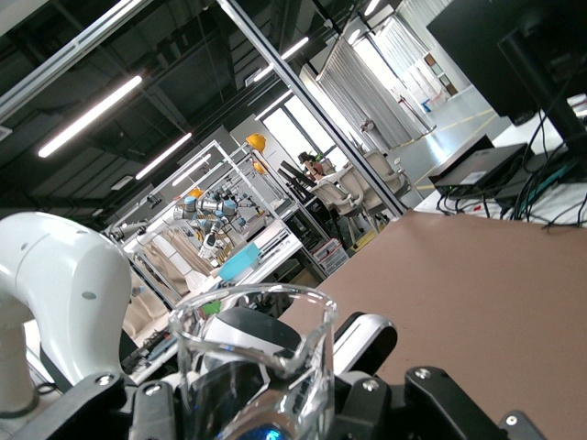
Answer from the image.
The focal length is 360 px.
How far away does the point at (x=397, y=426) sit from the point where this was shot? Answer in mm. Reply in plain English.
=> In camera coordinates, the point at (x=397, y=426) has a depth of 95mm.
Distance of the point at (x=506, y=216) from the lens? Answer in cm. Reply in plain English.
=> In camera coordinates, the point at (x=506, y=216) has a depth of 79.8cm.
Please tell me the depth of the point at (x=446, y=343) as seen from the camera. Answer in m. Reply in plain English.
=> The z-distance from the camera to the point at (x=446, y=343) is 0.591m.
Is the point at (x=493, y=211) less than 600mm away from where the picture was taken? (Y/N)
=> N
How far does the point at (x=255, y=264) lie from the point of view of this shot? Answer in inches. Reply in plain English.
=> The range from the camera to the point at (x=255, y=264) is 106.3in.
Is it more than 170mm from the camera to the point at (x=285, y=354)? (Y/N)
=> N
